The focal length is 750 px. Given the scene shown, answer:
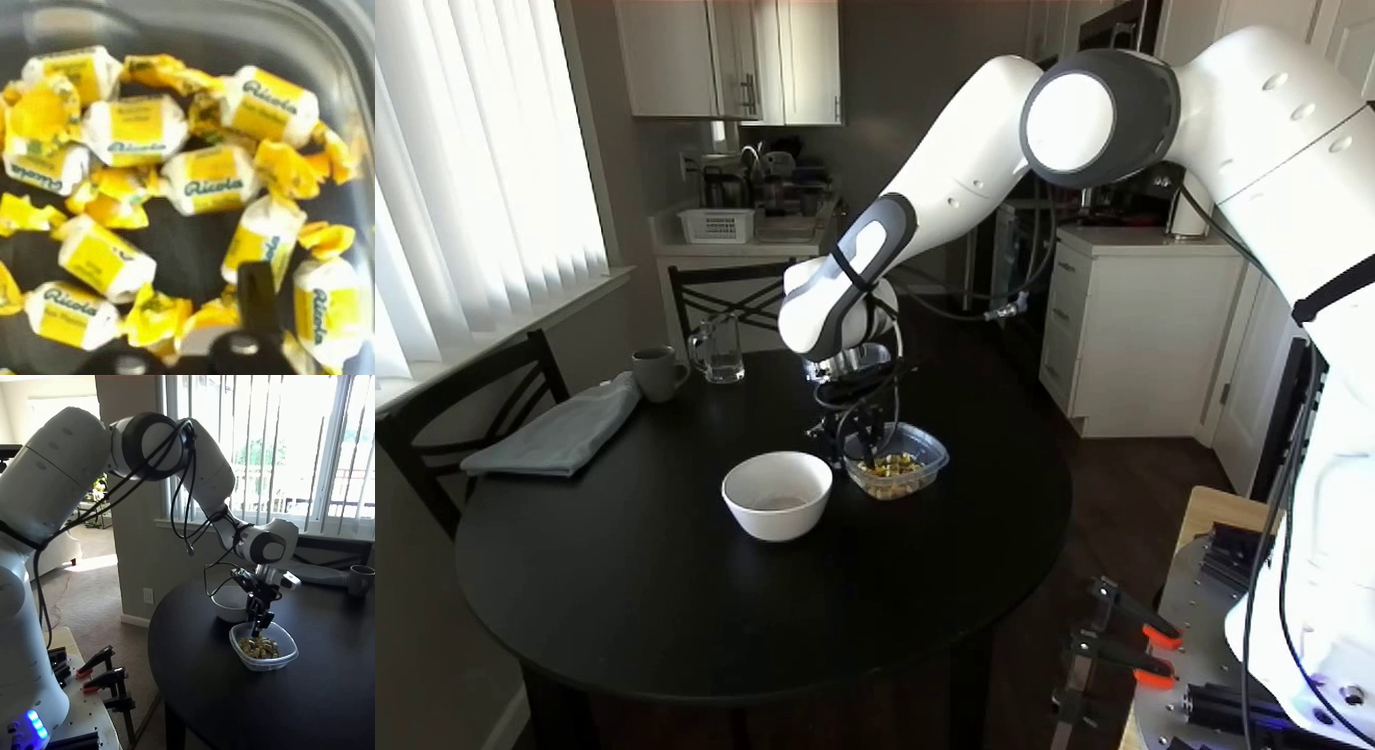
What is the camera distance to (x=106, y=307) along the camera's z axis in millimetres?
182

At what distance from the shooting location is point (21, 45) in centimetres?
19.1

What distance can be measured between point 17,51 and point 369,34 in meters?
0.09

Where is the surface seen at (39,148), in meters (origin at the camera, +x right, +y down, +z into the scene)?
(-0.035, -0.009, 0.182)

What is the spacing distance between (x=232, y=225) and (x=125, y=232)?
2.8 centimetres

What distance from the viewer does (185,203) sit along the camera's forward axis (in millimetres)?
183

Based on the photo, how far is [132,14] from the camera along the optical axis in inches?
7.28

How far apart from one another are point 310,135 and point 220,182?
0.96 inches

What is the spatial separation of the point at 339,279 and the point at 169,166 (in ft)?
0.16

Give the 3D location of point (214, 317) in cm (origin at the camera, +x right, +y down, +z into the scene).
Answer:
(0.7, 3.1, 17.7)

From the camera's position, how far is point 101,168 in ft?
0.61

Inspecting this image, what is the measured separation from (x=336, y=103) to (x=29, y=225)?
0.265 ft

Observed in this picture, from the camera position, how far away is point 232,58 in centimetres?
18.6

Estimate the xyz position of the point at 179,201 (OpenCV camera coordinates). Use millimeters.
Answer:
(-2, 4, 183)

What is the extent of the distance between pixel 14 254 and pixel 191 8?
7.6 centimetres

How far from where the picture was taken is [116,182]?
0.601 feet

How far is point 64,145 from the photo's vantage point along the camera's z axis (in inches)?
7.22

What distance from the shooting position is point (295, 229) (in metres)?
0.18
